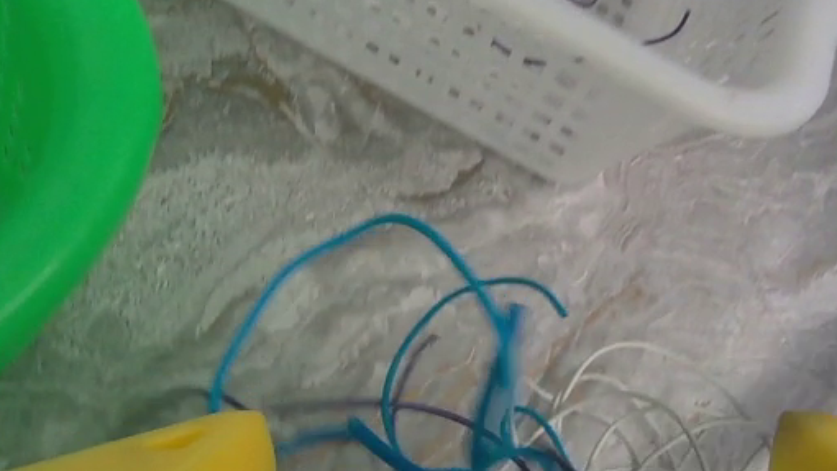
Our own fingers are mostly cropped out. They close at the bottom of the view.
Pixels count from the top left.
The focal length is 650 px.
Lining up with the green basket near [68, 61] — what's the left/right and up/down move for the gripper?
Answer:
0.086 metres to the left; 0.044 metres up
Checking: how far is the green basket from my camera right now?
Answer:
roughly 0.120 metres
